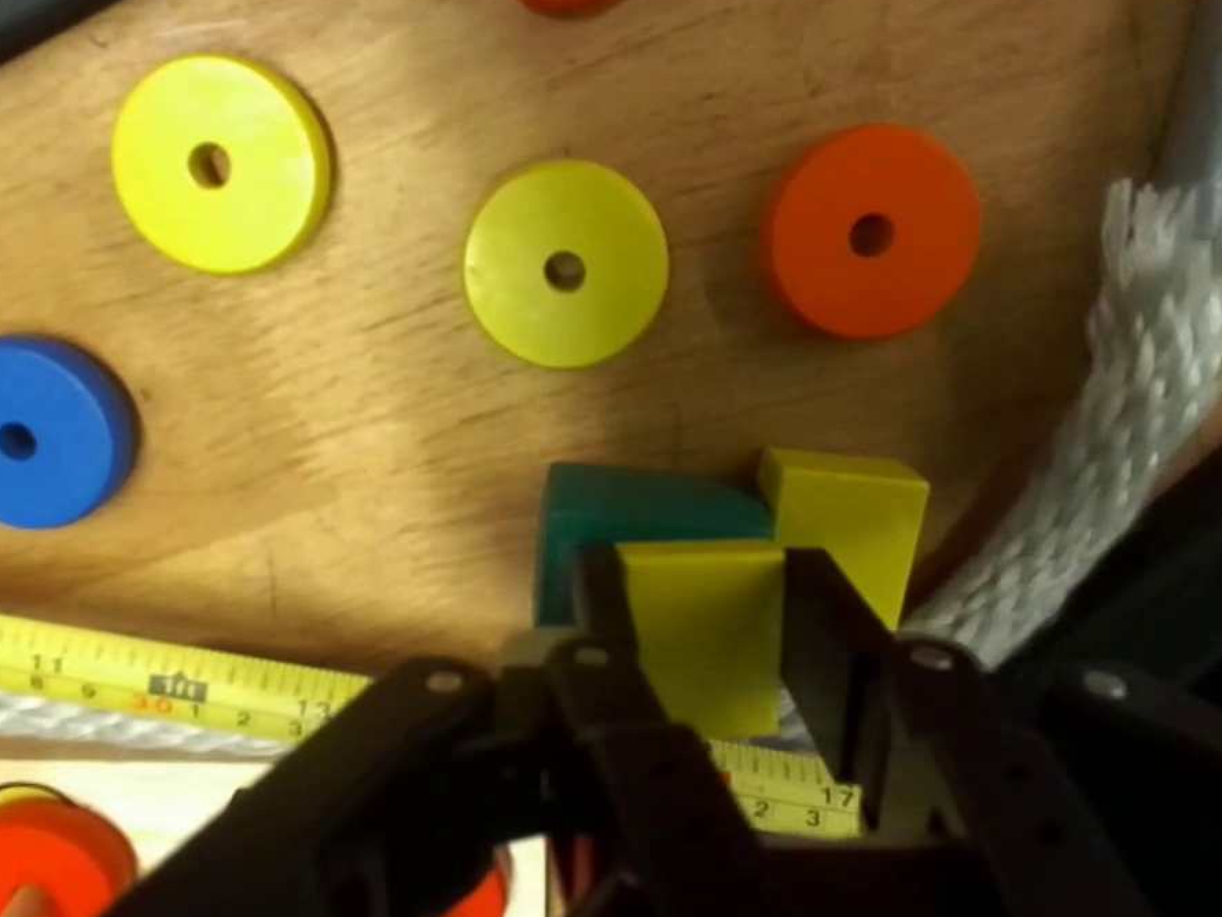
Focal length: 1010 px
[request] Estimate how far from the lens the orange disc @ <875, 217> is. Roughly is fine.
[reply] Around 7in.
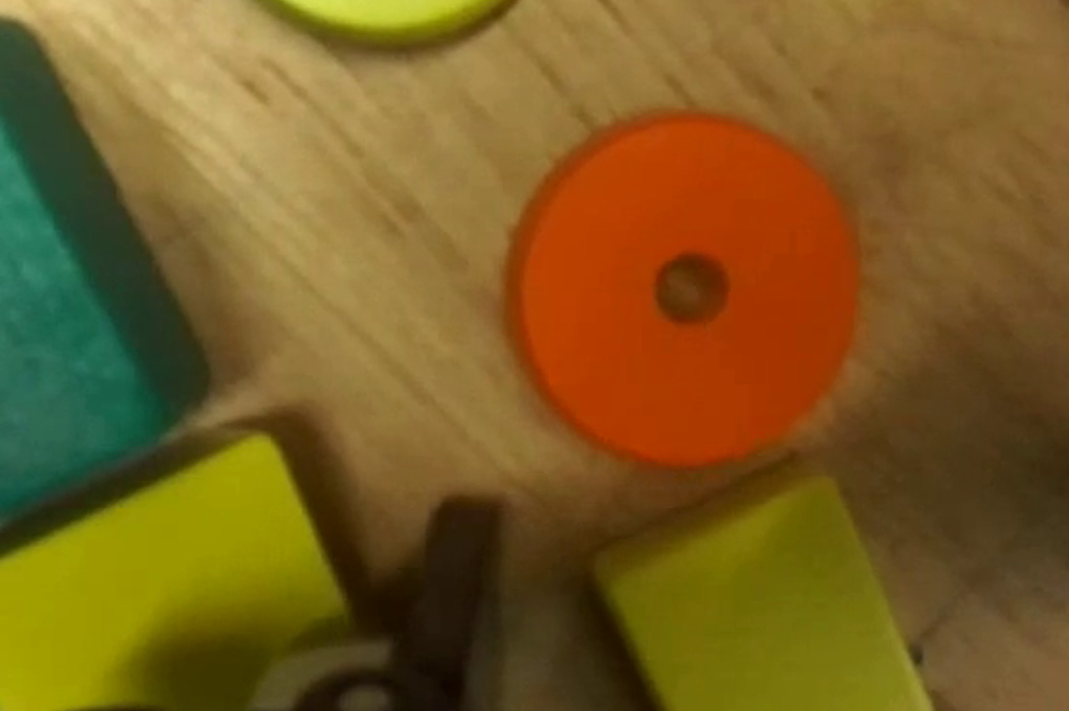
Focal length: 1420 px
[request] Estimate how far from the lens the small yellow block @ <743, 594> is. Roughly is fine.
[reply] Around 6in.
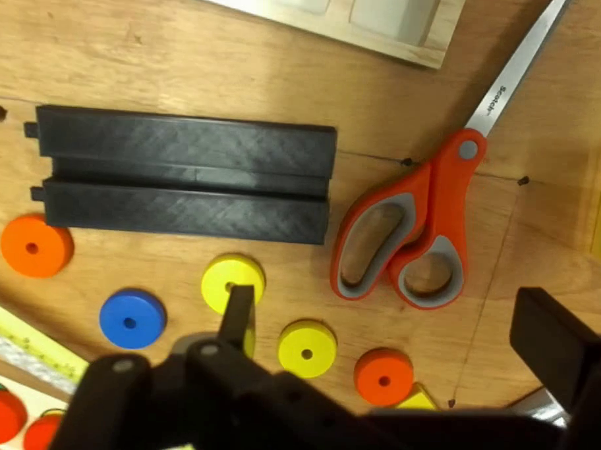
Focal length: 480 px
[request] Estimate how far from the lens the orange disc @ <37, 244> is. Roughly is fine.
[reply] Around 11in.
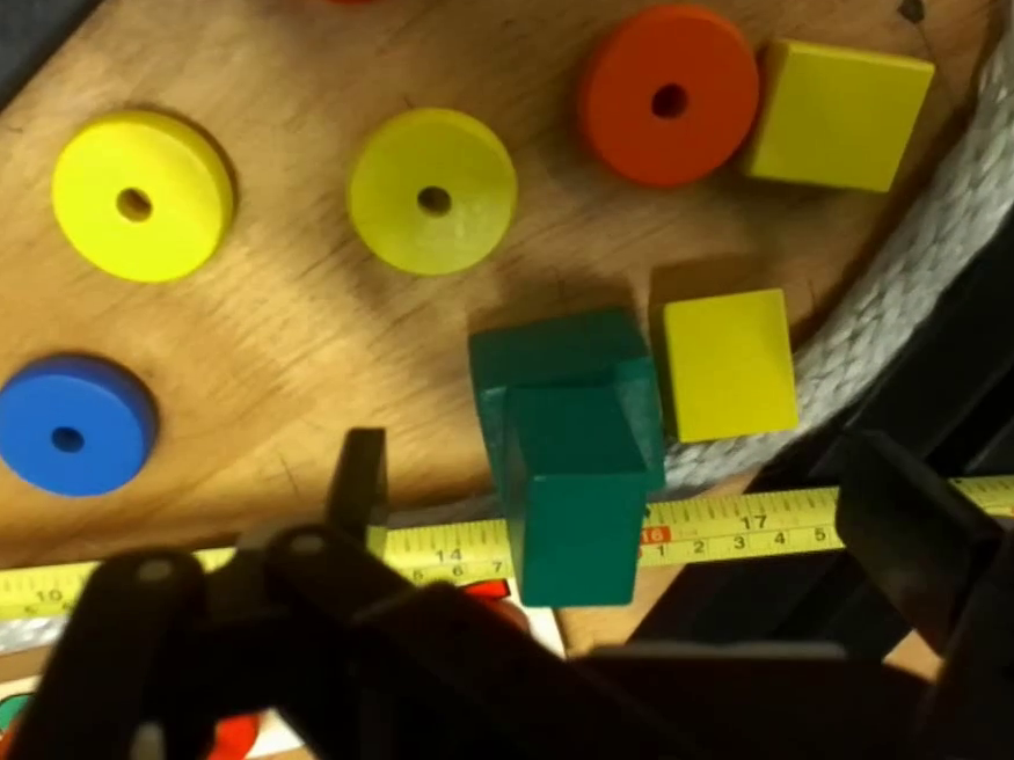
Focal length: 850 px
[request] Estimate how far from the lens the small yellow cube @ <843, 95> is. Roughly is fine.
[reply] Around 7in.
